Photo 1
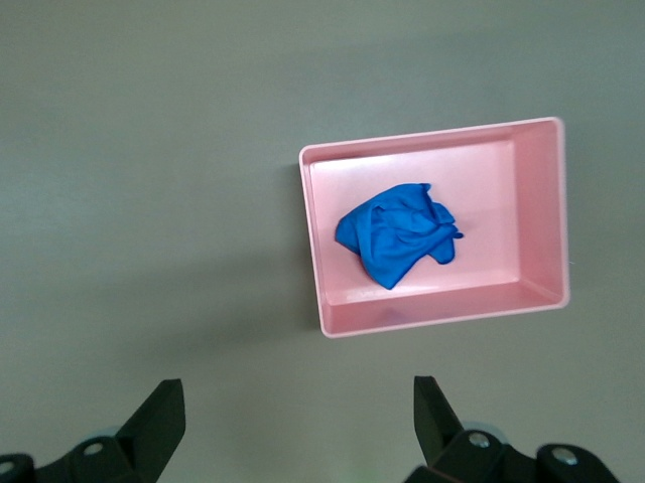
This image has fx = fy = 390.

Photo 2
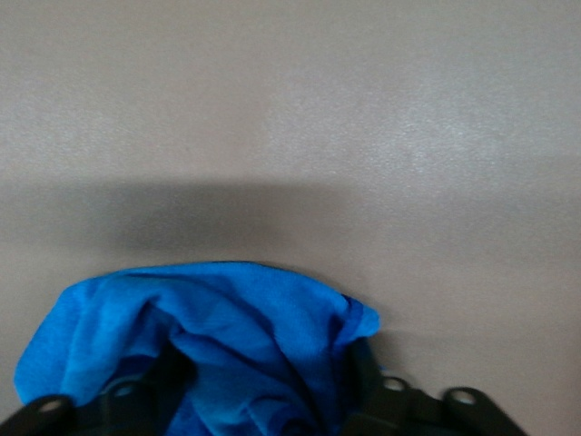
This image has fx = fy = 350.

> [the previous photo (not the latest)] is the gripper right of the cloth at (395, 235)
No.
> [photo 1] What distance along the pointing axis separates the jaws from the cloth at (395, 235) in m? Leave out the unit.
0.396
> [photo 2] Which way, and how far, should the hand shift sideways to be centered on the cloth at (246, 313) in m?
0.007 left
